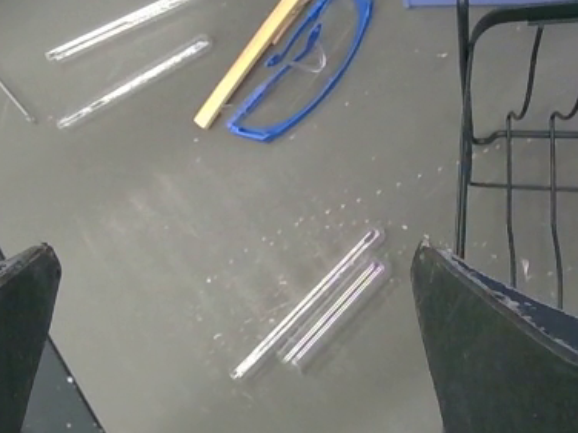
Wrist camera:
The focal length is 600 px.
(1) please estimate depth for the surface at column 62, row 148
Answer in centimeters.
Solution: 50.5 cm
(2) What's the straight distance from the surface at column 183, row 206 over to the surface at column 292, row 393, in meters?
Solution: 0.162 m
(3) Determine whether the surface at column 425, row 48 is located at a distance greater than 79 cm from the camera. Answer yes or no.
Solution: No
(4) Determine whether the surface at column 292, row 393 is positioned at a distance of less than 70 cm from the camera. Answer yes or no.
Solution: Yes
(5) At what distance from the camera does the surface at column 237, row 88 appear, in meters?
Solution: 0.473 m
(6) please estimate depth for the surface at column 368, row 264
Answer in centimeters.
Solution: 43.1 cm
